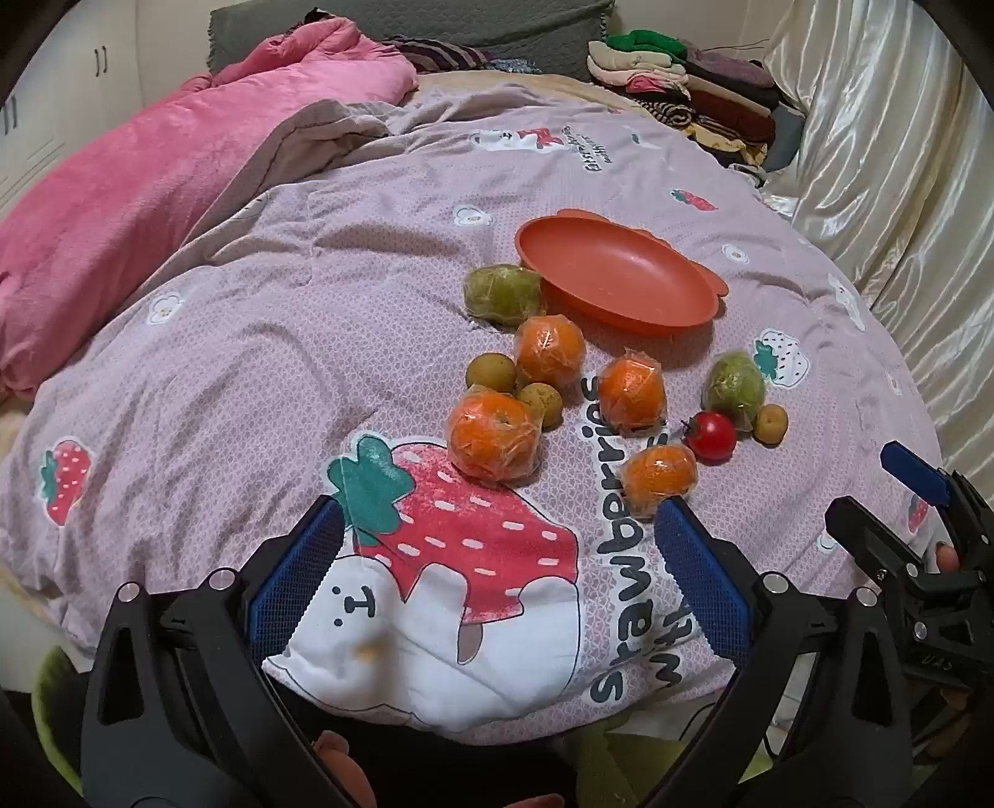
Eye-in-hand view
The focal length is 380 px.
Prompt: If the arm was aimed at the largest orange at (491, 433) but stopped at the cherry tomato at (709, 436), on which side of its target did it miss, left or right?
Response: right

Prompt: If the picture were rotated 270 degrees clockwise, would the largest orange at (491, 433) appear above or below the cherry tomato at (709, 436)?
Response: below

